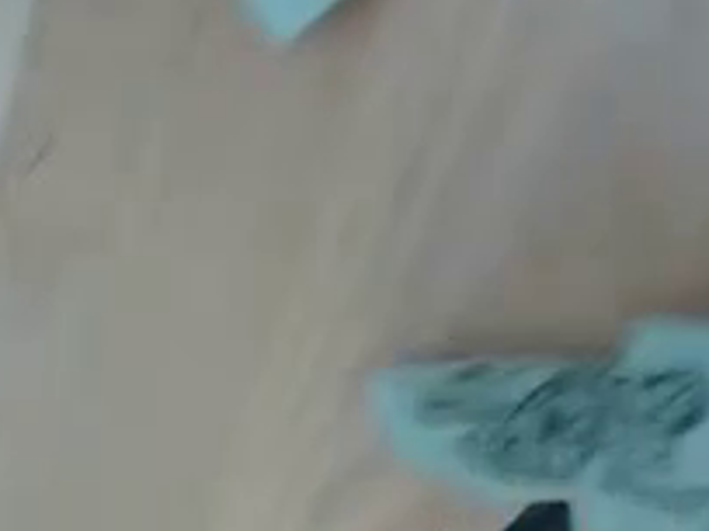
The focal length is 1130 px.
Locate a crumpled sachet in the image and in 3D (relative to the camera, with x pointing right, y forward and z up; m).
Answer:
[613, 425], at (0.033, 0.139, -0.020)

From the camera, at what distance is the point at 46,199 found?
0.172 meters

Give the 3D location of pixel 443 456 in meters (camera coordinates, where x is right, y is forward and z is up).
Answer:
(0.012, 0.150, -0.026)

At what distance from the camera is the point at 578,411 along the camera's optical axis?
0.140 meters

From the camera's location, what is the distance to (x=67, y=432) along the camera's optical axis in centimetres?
18.0

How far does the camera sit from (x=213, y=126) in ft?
0.520

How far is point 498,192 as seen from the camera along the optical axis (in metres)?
0.144

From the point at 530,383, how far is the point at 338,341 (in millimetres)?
29

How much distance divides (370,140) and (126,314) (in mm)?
47

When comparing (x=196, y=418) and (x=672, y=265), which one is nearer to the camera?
(x=672, y=265)

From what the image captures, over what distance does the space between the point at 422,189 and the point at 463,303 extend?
0.016m

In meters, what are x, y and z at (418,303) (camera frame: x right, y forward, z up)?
(0.009, 0.152, -0.005)

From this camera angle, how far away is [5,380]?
0.183 m

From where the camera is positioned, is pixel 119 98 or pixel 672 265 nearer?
pixel 672 265

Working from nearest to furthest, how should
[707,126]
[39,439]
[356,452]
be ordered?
[707,126] < [356,452] < [39,439]

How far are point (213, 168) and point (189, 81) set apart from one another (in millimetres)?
12

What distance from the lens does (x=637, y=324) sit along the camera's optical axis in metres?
0.139

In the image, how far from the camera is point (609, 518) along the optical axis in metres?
0.142
